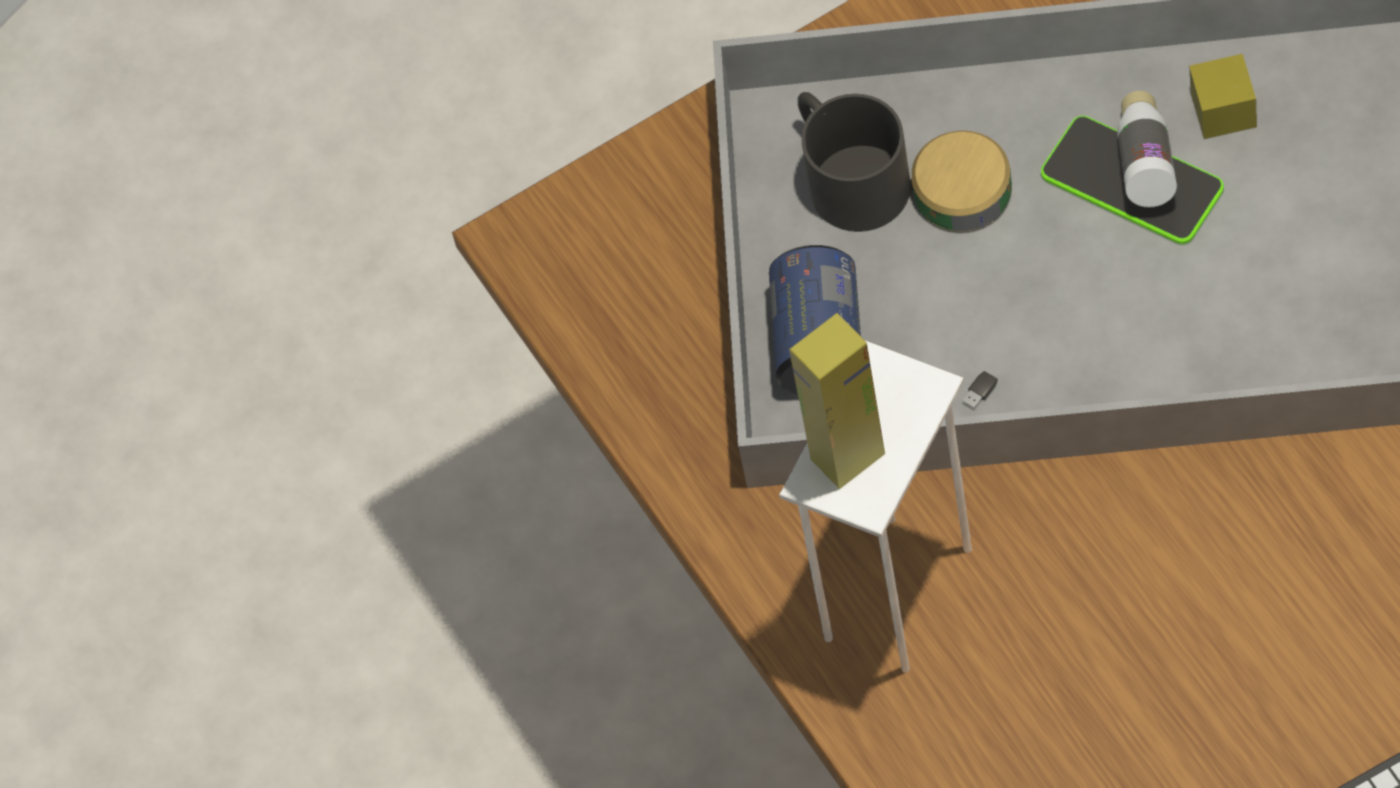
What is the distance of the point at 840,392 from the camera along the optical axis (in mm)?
4094

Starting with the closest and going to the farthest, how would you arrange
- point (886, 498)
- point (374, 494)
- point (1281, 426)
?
point (886, 498) < point (1281, 426) < point (374, 494)

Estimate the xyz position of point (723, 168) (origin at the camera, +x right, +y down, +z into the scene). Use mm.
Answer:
(20, -192, 4601)

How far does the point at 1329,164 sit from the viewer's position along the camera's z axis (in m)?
4.622

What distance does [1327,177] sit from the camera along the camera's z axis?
461.6cm

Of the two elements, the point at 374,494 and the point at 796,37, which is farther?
the point at 374,494

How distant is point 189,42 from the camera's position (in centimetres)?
559.1

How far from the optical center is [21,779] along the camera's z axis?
5.201 metres

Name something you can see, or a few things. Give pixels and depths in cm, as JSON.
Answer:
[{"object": "cube", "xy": [1223, 96], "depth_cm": 461.1}, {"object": "mug", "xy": [854, 160], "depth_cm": 467.1}]

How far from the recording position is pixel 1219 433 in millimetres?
4494

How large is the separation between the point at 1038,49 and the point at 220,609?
3.552 feet

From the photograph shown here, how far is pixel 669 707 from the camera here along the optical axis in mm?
5163

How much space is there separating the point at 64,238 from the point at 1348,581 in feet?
5.301

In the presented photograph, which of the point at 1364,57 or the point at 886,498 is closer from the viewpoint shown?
the point at 886,498

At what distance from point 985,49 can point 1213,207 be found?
0.248 metres

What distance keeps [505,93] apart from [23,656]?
77.1cm

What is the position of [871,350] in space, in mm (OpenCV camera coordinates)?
(136, -34, 4268)

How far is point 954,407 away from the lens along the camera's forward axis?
454.8cm
